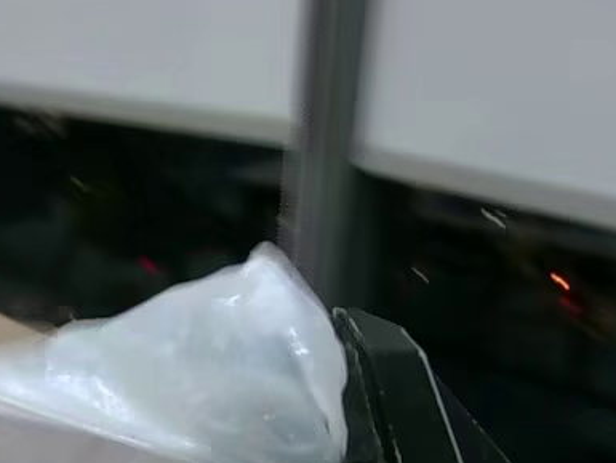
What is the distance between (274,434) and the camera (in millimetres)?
64

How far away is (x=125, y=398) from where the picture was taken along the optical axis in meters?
0.072

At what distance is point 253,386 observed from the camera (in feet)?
0.225

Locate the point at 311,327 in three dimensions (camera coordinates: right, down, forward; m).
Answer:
(0.000, 0.011, 0.074)

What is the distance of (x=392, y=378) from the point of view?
0.232 feet

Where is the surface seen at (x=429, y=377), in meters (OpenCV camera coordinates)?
(0.014, 0.017, 0.073)

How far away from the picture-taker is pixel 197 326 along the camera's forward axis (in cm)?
7.8

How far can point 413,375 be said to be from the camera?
0.236ft

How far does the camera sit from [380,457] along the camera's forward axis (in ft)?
0.207

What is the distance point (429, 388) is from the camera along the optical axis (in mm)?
71

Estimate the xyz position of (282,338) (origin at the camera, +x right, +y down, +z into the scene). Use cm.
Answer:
(-0.3, 1.2, 7.2)

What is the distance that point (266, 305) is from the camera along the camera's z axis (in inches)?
3.02
